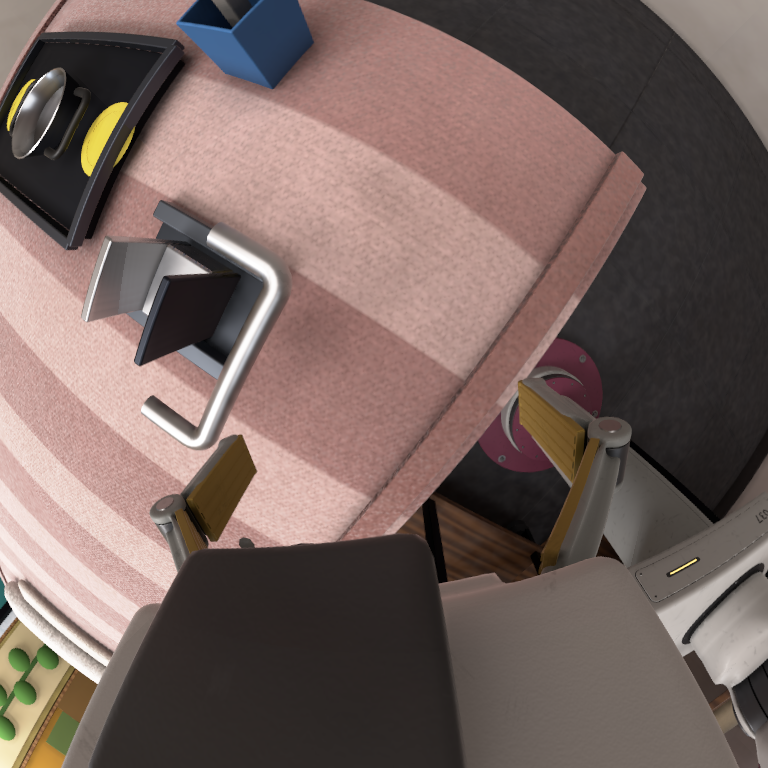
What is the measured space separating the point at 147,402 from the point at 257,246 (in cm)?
12.7

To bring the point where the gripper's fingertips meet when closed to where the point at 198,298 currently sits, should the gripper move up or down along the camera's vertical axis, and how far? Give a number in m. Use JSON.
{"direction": "up", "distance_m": 0.081}

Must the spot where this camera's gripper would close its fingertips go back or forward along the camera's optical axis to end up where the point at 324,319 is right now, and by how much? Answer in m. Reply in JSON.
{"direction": "forward", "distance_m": 0.091}

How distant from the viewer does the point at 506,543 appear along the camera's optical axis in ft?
3.352

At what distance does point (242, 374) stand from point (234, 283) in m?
0.104

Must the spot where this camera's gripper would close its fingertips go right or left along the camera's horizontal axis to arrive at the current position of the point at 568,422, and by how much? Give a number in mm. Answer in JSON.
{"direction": "right", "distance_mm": 71}

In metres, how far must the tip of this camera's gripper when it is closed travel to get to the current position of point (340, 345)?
0.115

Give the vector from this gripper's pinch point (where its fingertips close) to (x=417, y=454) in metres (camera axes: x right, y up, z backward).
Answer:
(0.030, -0.036, -0.111)

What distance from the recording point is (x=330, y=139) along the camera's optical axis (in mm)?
217

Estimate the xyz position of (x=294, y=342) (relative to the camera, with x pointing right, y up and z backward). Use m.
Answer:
(-0.072, 0.033, -0.268)

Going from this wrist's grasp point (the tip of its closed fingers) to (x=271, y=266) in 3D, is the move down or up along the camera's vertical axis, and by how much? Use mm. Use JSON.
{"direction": "up", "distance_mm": 83}

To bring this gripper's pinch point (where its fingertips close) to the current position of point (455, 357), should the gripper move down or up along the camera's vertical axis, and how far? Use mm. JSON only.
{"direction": "up", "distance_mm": 44}

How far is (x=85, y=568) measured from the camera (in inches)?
15.96

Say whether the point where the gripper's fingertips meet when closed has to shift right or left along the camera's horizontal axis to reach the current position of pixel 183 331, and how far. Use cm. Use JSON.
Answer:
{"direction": "left", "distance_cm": 13.7}

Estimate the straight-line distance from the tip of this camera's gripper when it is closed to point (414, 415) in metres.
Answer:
0.117

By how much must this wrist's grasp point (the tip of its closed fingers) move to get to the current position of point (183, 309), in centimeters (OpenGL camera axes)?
(-12.7, 7.1, -1.9)

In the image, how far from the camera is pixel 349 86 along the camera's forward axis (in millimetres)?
201

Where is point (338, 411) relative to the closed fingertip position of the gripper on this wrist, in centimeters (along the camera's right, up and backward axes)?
(-3.6, 0.0, -11.4)

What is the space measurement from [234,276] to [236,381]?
0.104m

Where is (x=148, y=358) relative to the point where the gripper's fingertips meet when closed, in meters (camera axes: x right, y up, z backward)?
(-0.145, 0.039, -0.007)
